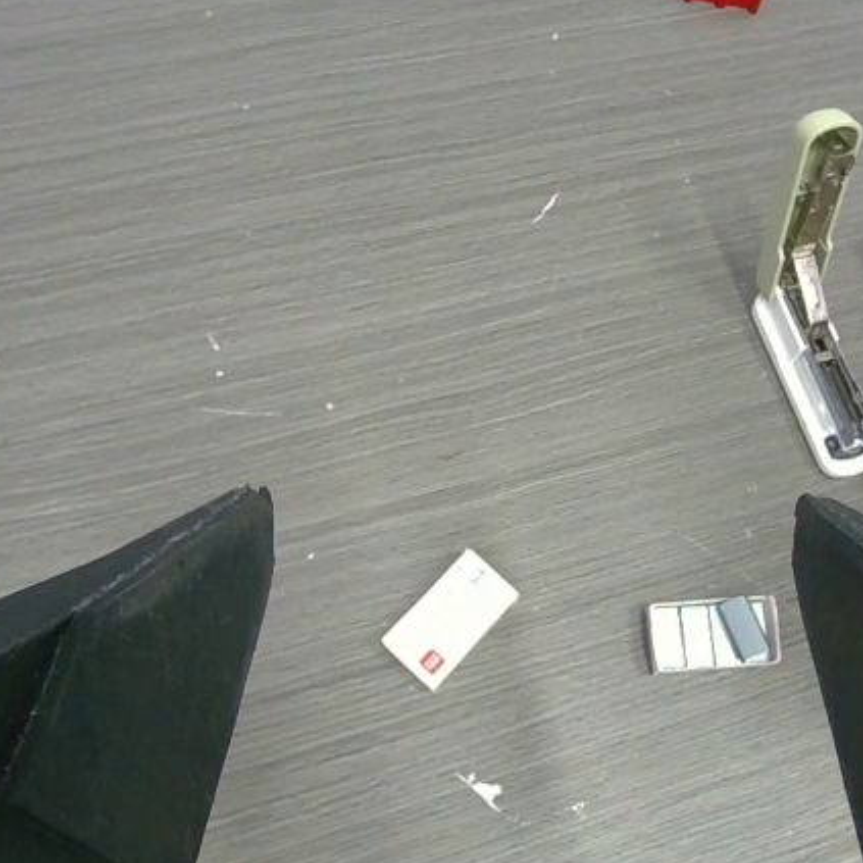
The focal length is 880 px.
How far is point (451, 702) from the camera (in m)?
0.379
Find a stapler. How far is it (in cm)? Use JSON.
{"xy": [790, 309], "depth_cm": 43.8}
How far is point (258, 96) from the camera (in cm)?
48.9
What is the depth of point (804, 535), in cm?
14.3
